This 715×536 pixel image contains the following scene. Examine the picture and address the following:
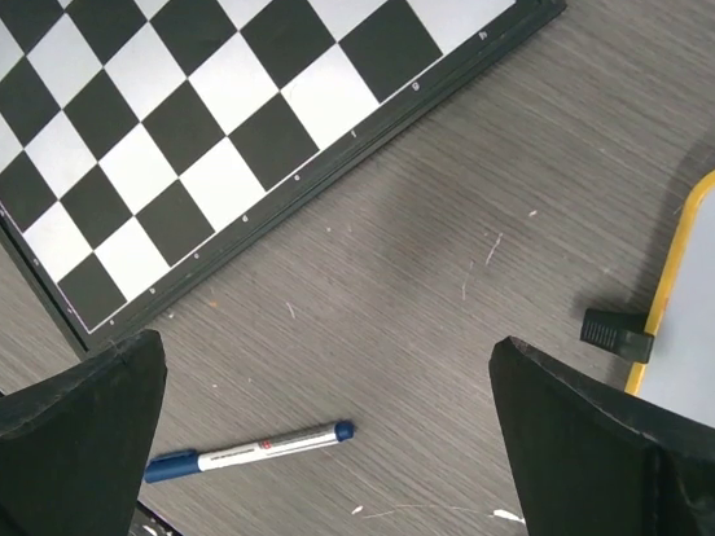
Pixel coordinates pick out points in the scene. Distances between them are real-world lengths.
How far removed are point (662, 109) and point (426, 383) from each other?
0.172 meters

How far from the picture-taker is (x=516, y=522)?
0.303 meters

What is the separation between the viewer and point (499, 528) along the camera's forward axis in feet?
1.003

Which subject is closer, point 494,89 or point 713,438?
point 713,438

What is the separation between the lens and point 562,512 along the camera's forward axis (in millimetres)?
104

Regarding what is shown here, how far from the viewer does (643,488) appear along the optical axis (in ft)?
0.257

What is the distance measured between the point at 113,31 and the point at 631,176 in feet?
0.872

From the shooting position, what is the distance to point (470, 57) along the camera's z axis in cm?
25.3

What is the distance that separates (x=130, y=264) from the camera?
12.15 inches

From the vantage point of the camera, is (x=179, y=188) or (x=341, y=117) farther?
(x=179, y=188)

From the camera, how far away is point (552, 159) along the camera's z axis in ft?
0.879

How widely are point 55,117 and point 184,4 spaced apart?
9.8cm

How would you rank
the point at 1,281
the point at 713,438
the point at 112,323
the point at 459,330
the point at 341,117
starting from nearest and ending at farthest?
the point at 713,438 < the point at 341,117 < the point at 459,330 < the point at 112,323 < the point at 1,281

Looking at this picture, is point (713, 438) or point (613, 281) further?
point (613, 281)

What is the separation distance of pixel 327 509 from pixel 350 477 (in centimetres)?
2.8

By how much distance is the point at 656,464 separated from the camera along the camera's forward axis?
0.247 ft

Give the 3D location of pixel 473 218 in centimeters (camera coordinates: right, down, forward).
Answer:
(5.7, -2.5, 28.1)

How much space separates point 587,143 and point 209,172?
185mm

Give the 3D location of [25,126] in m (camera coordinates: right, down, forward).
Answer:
(-0.187, -0.080, 0.309)

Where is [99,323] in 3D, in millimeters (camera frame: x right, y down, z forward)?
(-151, 32, 321)

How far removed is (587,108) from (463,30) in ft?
0.221

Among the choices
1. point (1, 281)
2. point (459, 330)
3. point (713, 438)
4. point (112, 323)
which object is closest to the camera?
point (713, 438)

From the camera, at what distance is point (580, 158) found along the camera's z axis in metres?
0.265
